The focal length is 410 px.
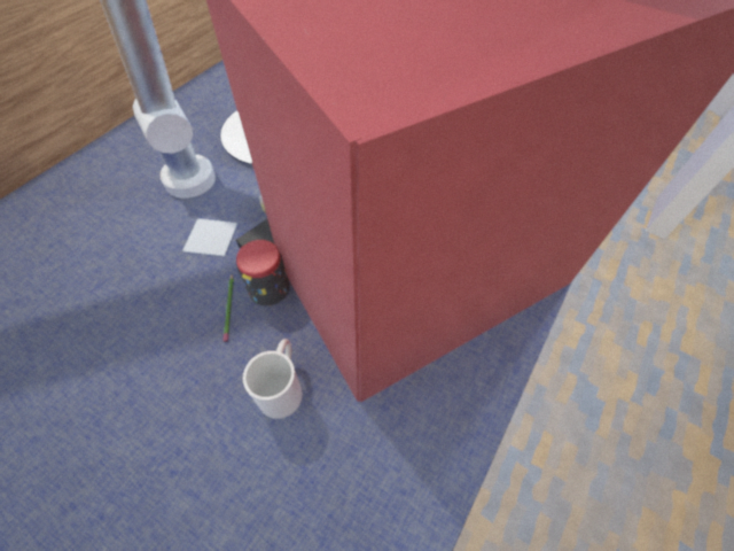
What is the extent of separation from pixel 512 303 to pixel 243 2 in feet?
1.80

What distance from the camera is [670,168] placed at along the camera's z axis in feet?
7.36

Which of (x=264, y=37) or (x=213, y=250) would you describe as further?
(x=213, y=250)

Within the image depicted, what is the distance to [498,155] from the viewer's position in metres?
0.32

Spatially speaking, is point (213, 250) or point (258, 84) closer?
point (258, 84)

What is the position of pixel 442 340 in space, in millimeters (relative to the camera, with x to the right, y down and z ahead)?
(114, 99, 627)

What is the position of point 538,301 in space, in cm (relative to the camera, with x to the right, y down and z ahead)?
(31.6, 4.8, 75.9)

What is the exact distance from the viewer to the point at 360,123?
0.821ft

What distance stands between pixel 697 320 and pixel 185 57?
83.21 inches

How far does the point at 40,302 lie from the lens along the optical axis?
0.75 metres

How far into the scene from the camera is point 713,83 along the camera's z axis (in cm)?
43.3

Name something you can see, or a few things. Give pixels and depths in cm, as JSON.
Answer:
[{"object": "jar", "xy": [263, 272], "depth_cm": 66.4}, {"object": "mug", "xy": [273, 380], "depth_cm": 66.8}, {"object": "pencil", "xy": [228, 309], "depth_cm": 73.5}, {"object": "tile", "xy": [210, 238], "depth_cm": 83.0}]

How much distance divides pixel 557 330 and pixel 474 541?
856mm

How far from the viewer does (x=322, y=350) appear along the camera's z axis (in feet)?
2.30

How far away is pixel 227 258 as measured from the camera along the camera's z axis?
0.81 metres

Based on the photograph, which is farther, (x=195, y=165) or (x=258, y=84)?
(x=195, y=165)

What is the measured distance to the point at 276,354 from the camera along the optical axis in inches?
23.51

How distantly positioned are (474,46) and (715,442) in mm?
1791
